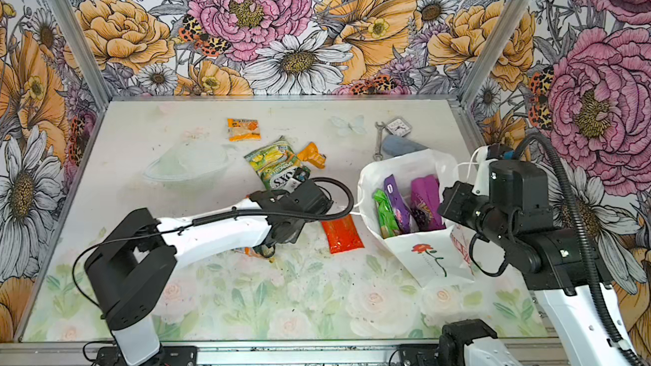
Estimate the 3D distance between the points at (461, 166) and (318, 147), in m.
0.463
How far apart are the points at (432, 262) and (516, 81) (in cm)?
60.1
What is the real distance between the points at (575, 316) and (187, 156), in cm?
89.0
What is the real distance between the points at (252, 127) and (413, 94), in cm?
57.0
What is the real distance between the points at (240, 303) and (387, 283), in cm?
33.7
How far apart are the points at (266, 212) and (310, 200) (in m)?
0.099
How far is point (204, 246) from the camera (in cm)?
50.8
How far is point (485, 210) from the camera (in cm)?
57.8
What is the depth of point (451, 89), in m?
1.275
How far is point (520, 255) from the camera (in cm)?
46.8
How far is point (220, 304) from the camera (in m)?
0.830
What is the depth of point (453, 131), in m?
1.158
